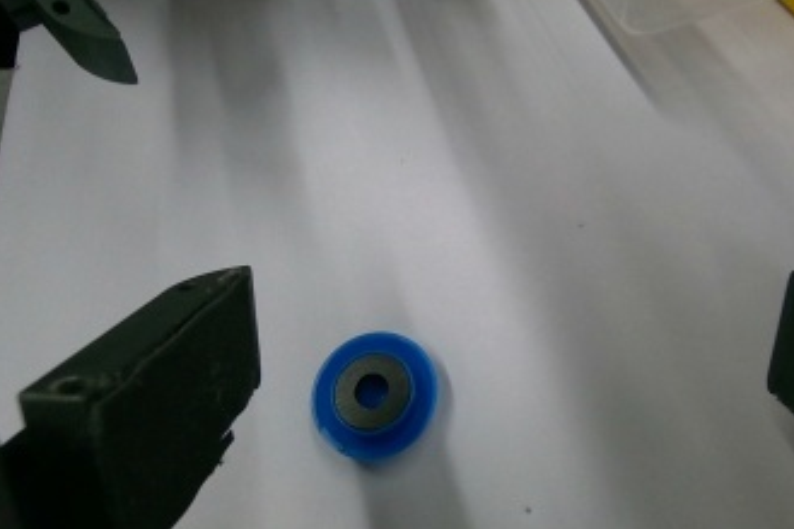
> open gripper how much for the blue disc in mm?
28 millimetres
